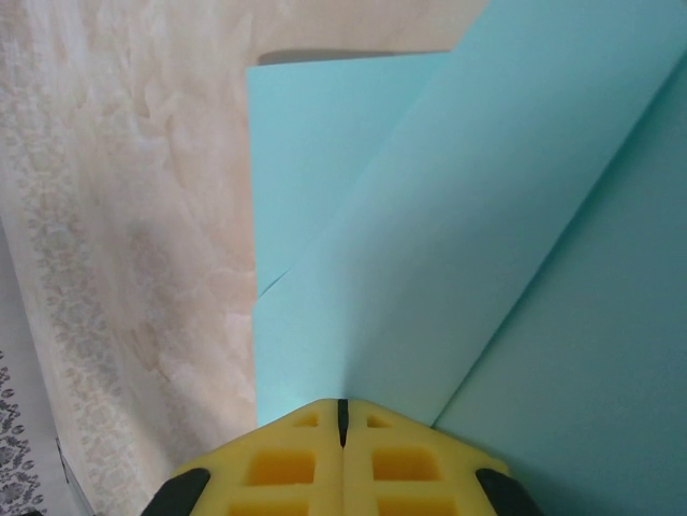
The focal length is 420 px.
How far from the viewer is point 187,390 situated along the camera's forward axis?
6.71 inches

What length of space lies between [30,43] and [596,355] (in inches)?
12.22

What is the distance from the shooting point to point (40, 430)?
24.97 inches

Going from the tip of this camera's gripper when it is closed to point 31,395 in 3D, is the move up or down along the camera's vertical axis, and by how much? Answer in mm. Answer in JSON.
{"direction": "down", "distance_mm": 162}

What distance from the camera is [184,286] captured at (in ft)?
0.493

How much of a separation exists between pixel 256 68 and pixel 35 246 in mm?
401

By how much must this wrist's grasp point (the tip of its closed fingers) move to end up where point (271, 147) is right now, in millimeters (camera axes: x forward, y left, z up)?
(2, 17, 61)

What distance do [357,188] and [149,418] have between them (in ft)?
0.666

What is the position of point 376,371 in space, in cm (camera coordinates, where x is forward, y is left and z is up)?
(8.6, -0.7, -2.2)

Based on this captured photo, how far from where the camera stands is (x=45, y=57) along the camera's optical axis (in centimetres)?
22.1

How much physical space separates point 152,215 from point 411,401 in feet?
0.399

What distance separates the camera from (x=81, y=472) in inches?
19.84

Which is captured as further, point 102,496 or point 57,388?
point 57,388

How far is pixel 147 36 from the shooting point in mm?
129

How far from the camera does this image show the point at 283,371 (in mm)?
111

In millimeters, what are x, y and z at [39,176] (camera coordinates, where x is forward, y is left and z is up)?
(304, 222, 62)

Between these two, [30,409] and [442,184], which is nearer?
[442,184]

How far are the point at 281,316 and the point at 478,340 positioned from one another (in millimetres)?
54

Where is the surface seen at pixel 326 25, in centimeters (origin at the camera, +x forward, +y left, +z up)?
(7.6, 0.3, 4.3)

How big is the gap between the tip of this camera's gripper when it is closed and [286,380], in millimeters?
24

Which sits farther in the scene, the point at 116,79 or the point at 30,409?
the point at 30,409

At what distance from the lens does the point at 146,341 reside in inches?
7.72

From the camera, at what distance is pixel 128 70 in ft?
0.476

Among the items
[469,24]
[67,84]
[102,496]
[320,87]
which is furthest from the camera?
[102,496]

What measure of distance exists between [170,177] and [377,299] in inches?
3.64

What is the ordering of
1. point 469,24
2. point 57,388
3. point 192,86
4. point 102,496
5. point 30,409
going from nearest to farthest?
1. point 469,24
2. point 192,86
3. point 102,496
4. point 57,388
5. point 30,409

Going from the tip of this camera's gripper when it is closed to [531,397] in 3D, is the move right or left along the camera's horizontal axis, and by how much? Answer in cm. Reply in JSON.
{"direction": "right", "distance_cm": 2.7}
